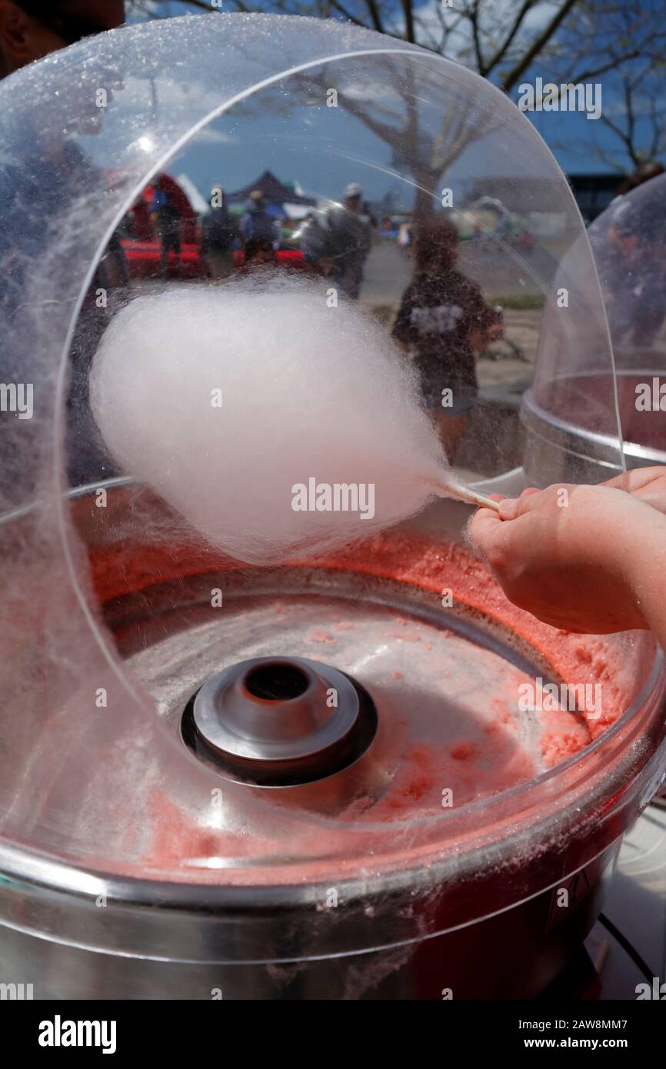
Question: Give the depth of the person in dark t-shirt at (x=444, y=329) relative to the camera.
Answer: 4.41 meters

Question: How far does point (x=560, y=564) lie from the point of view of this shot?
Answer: 2.90 meters

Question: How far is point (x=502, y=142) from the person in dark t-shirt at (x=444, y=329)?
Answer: 0.89 meters

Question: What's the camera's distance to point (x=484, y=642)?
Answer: 4.40 meters

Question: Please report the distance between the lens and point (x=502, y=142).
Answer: 3.85 meters

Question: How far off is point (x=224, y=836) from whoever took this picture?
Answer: 2.69 meters

